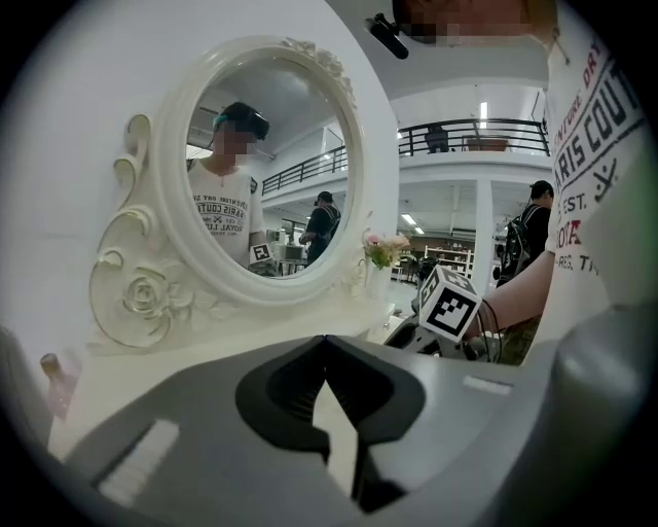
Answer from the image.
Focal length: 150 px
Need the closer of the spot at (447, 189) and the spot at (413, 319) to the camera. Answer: spot at (413, 319)
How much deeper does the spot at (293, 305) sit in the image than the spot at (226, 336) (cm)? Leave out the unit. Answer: 9.2
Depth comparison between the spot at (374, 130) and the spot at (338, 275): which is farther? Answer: spot at (374, 130)
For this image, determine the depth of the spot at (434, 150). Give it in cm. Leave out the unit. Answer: 221.0
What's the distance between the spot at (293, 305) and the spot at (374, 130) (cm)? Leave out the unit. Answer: 74.5
